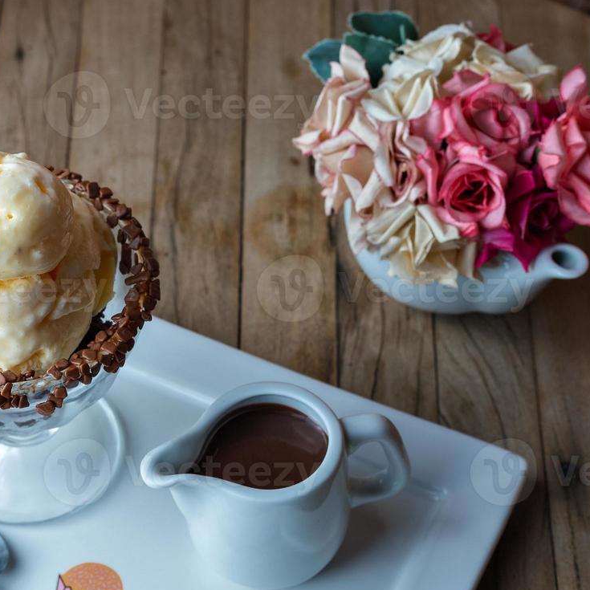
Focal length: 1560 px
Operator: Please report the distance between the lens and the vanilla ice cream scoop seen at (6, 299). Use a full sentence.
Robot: The camera is separated from the vanilla ice cream scoop seen at (6, 299) by 0.513 m.
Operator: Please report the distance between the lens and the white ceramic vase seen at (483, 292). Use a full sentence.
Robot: The camera is separated from the white ceramic vase seen at (483, 292) by 0.616 m.
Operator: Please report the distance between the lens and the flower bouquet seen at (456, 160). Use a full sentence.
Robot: The camera is separated from the flower bouquet seen at (456, 160) by 0.591 m.
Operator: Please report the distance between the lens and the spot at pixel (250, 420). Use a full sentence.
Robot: The camera is separated from the spot at pixel (250, 420) by 0.546 m.
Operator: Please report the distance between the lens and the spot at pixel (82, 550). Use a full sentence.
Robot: The camera is separated from the spot at pixel (82, 550) by 0.569 m.
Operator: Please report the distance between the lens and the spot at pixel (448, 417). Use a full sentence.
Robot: The camera is separated from the spot at pixel (448, 417) by 0.610 m.
